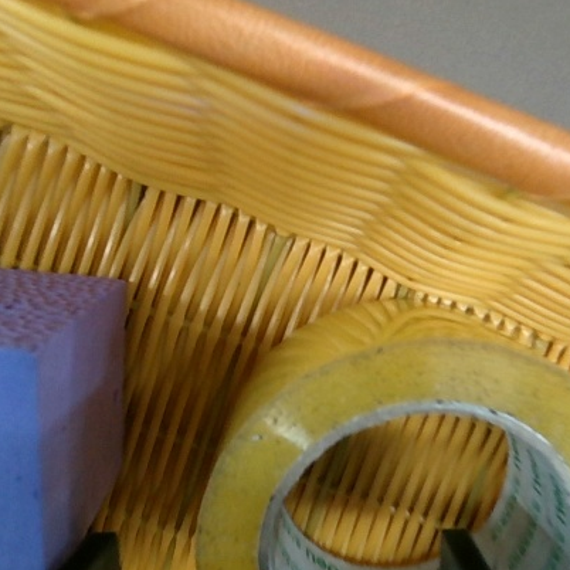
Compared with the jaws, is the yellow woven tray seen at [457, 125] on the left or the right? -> right
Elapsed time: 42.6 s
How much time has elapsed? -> 42.6 s
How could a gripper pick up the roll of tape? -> Pinch its wall, one finger inside the hole
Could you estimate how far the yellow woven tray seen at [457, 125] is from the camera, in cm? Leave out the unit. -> 9.3
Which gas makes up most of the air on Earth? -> Nitrogen
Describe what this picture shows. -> A roll of clear, yellowish tape and a blue and purple block sit in a yellow woven basket with an orange-brown rim.
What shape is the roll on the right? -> A ring, like a hollow cylinder
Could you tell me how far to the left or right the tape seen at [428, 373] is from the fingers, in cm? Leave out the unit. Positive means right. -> +3.5
